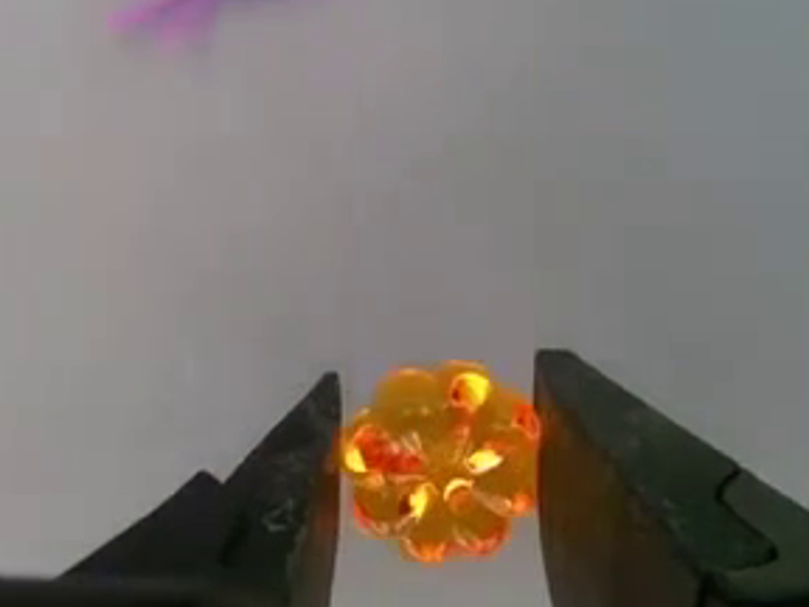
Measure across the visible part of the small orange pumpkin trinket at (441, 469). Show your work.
Physical size ≈ 2.2 cm
Edge pixels: (441, 366), (441, 560)
Apparent size = 560 - 366 = 194 px
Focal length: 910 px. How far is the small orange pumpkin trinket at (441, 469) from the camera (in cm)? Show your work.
Distance from the camera = focal length × physical size / apparent size = 910 × 2.2 / 194 = 10.3 cm
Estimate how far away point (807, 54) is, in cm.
12.0
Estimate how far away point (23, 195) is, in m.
0.128
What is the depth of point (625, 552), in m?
0.069
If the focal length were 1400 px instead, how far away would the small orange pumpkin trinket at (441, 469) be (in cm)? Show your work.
Distance from the camera = focal length × physical size / apparent size = 1400 × 2.2 / 194 = 15.9 cm
